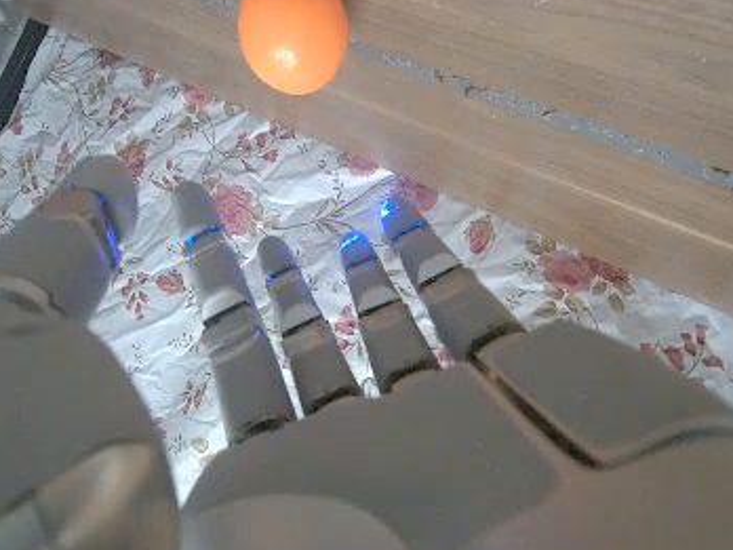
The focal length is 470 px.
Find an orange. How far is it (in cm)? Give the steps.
Location: (289, 17)
Edge pixels: (239, 28), (348, 28)
Size in pixels = 348 - 239 = 109 px
Actual size ≈ 7.2 cm
Distance from the camera = focal length * actual size / size in pixels = 470 * 7.2 / 109 = 31.0 cm
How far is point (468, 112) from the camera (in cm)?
39.1
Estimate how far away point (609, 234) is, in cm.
47.4
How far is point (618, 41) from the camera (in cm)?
24.6
